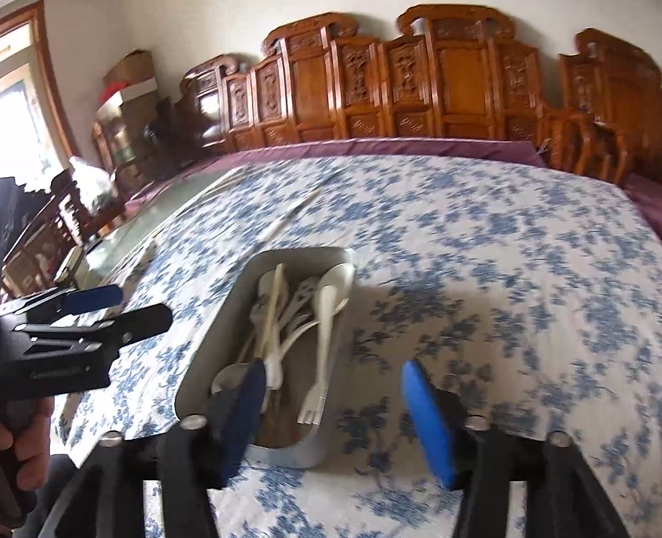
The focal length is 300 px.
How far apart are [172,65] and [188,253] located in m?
1.886

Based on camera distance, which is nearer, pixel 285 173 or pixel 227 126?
pixel 285 173

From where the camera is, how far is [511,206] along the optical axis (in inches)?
16.23

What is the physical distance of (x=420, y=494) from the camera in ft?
0.509

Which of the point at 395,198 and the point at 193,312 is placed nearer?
the point at 193,312

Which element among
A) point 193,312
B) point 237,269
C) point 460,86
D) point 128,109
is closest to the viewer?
point 193,312

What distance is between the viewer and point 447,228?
39.0 centimetres

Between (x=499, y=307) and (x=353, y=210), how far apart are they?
283 mm

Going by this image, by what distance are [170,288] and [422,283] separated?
36.3cm

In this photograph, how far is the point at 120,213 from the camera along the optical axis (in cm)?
147.1

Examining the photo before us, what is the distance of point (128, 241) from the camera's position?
0.640 meters

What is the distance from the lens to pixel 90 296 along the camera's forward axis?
179 mm

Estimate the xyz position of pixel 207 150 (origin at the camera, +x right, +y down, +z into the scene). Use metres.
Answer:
(-0.784, -0.766, 1.667)

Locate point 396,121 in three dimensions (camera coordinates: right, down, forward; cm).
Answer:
(28.4, -66.0, 117.8)

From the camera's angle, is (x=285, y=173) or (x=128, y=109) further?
(x=128, y=109)

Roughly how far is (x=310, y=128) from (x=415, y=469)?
146.1 cm

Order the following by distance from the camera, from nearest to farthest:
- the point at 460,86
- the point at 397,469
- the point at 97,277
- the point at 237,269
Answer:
1. the point at 397,469
2. the point at 237,269
3. the point at 97,277
4. the point at 460,86

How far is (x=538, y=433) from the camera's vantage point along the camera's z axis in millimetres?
162

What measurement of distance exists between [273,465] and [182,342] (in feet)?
0.640

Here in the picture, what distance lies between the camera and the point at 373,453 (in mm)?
188

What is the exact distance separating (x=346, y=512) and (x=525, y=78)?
56.02 inches

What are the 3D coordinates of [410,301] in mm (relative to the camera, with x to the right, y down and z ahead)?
(84, 34, 301)

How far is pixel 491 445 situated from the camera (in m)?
0.060
